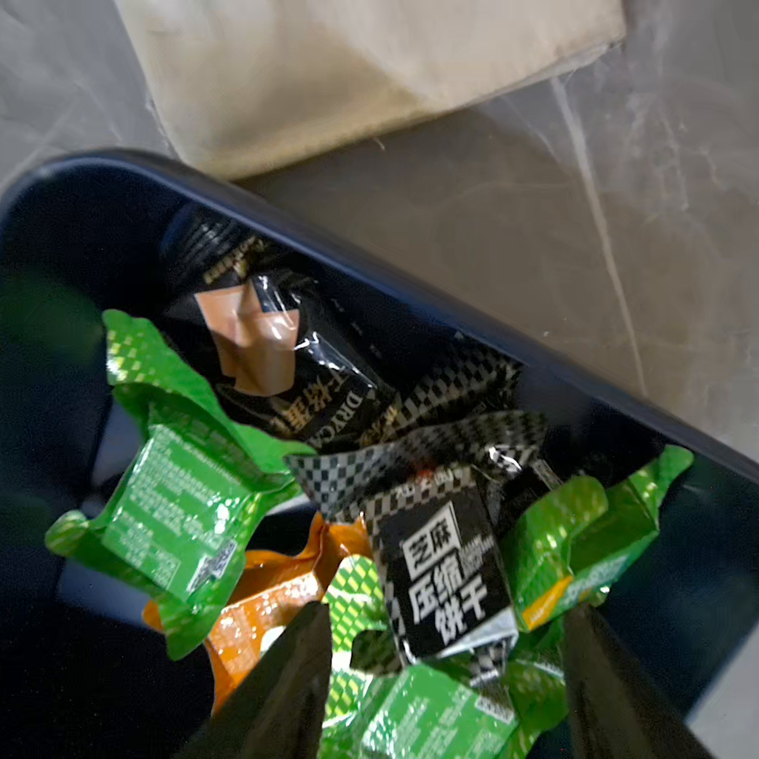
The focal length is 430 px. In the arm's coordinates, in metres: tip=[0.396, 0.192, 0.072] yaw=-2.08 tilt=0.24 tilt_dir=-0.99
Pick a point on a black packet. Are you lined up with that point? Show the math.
Black packet: at (445, 578)
Where the gripper would land: (433, 566)
Offset right in the image ≈ 0.003 m
Offset up in the image ≈ -0.003 m
Image right, in the arm's axes = (cos(yaw), sin(yaw)) = (cos(-2.08), sin(-2.08)) = (-0.487, -0.873)
Image up, in the arm's axes = (-sin(yaw), cos(yaw)) = (0.873, -0.487)
Move = offset right * image right + offset up * image up = 0.003 * (-0.487, -0.873) + (-0.003) * (0.873, -0.487) = (-0.004, -0.001) m
Target = tip + move = (0.396, 0.192) + (-0.004, -0.001) = (0.392, 0.191) m
Length of the move = sqrt((-0.004)^2 + (-0.001)^2) = 0.004 m
Lined up (within 0.02 m)? 0.004 < 0.02, so yes
